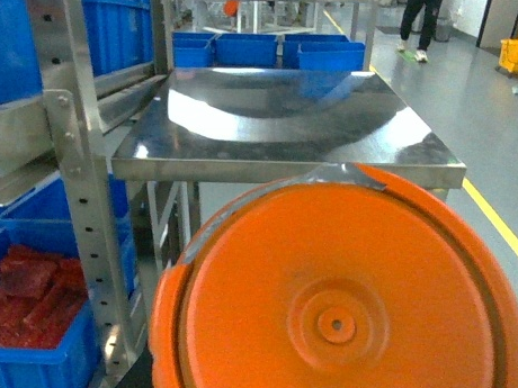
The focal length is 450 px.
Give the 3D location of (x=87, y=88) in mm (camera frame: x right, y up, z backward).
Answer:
(-225, 138, -589)

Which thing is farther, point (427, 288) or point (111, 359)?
point (111, 359)

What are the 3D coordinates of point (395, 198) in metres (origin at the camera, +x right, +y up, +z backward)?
(0.020, -0.001, -0.066)

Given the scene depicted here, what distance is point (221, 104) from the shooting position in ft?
3.17

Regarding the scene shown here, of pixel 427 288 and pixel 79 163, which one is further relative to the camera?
pixel 79 163

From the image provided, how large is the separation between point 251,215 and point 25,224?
120.4 centimetres

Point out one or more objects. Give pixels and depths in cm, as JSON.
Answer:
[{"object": "orange cap", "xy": [338, 331], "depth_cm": 6.5}]

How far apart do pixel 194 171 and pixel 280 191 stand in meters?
0.65

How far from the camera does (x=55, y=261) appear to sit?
1076 mm

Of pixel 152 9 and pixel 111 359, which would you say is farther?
pixel 152 9

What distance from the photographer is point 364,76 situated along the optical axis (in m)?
1.21

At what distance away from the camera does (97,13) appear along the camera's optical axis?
0.90m

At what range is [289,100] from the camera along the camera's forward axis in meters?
1.00

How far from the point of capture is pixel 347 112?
36.91 inches

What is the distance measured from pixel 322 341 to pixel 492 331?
0.02m

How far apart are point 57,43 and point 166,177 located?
248 millimetres

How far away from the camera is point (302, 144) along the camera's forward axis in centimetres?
77.9

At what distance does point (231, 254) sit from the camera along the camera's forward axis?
6.6 centimetres
